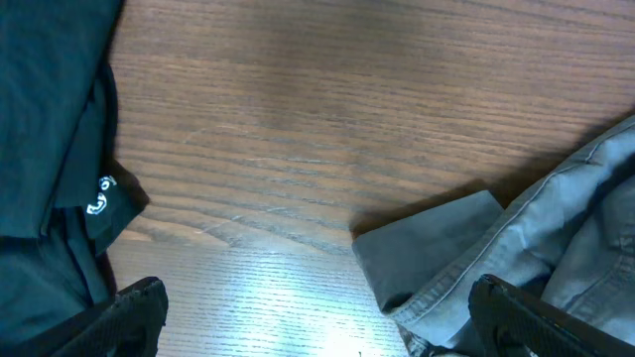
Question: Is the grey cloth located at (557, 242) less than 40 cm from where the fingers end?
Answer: Yes.

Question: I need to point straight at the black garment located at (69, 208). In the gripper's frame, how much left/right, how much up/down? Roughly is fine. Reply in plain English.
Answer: It's 18 cm to the left and 5 cm down.

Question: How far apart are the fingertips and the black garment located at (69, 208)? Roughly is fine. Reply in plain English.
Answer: 23 cm away.

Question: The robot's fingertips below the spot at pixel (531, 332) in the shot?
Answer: No.

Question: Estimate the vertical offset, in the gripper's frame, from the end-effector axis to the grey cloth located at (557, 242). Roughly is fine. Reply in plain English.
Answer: The gripper's vertical error to the grey cloth located at (557, 242), expressed in its own frame, is 7 cm down.

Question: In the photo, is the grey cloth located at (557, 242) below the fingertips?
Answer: No.

